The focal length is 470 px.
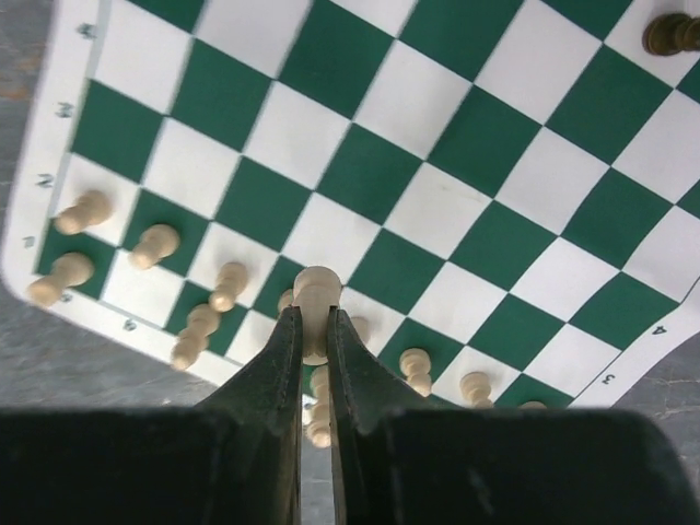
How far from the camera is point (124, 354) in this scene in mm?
264

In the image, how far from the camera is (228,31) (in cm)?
19.0

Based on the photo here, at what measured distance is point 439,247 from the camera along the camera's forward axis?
23.2 centimetres

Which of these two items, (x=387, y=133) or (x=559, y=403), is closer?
(x=387, y=133)

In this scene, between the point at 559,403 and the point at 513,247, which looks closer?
the point at 513,247

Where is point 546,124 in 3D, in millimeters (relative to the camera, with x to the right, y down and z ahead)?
(84, -59, 207)

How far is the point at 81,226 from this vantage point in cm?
20.5

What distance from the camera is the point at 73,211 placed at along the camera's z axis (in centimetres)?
20.4

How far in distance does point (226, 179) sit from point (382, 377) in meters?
0.155

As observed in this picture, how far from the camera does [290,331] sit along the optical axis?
0.119 m

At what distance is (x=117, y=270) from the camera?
0.240 meters

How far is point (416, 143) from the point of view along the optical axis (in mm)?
210

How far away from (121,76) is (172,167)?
4.4cm

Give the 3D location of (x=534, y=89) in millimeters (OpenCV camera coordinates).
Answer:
(77, -72, 200)

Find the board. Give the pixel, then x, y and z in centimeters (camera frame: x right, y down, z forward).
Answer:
(474, 186), at (5.6, -3.5, 21.8)

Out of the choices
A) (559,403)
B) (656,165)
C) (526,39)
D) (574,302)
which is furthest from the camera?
(559,403)

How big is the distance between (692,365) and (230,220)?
0.257m

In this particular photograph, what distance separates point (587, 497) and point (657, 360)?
0.275m
